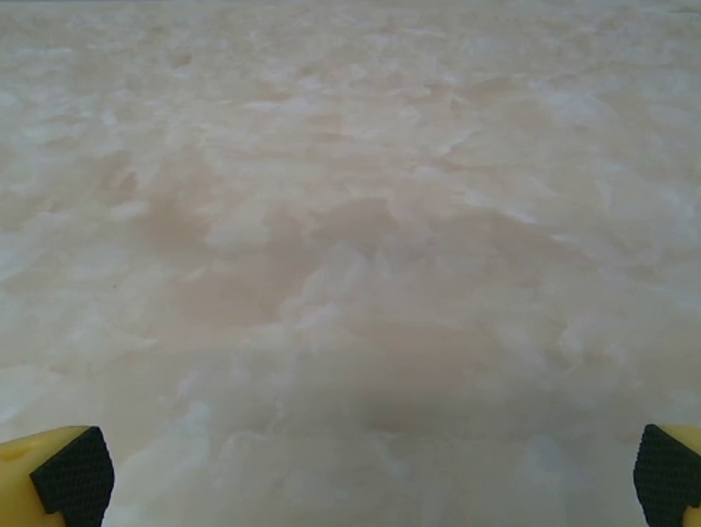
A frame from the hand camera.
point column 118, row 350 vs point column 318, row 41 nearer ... point column 118, row 350
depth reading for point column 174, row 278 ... 227 millimeters
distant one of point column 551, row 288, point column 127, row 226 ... point column 127, row 226
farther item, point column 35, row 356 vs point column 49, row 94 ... point column 49, row 94
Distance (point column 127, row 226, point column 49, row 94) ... 132 millimeters
